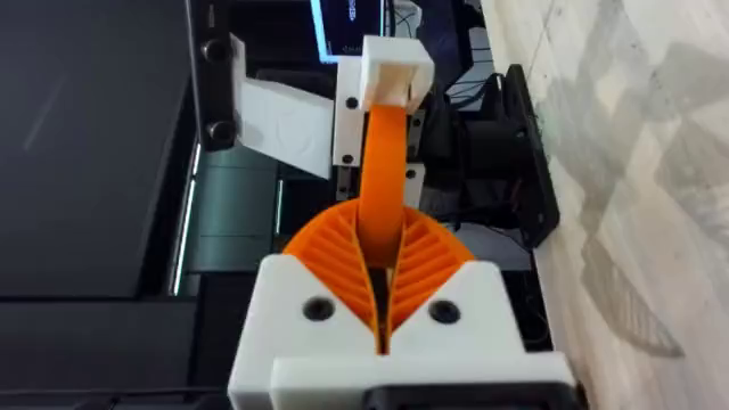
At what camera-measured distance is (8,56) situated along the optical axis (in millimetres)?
2839

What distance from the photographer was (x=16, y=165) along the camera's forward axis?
252.9 cm

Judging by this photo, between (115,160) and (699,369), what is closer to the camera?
(699,369)

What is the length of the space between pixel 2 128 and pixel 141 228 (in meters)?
1.178

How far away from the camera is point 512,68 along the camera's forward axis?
1.503 feet

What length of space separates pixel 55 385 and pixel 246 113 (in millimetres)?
2369

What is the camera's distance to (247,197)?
3941 millimetres

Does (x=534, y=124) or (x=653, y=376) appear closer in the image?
(x=653, y=376)

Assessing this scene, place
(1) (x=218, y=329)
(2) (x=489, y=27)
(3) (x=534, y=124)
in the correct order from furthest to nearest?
(1) (x=218, y=329) → (2) (x=489, y=27) → (3) (x=534, y=124)

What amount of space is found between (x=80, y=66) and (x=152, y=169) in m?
1.001

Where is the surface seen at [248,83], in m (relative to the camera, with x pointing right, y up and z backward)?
(-0.090, 0.086, -0.310)

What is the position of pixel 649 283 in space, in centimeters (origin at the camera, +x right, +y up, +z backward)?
(17.2, -5.2, -25.5)

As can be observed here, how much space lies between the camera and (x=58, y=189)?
249.1 centimetres

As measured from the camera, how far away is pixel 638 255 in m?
0.265

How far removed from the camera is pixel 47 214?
7.953 feet

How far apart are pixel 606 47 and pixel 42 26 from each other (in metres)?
3.819

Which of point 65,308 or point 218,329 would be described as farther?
point 65,308

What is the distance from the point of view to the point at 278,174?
416.3 centimetres

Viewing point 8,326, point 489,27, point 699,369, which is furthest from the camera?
point 8,326

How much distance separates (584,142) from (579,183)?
0.034 m

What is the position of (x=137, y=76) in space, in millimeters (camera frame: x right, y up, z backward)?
(-1603, 846, -2872)

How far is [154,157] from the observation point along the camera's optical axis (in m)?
2.629

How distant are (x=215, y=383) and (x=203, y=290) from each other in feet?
1.303
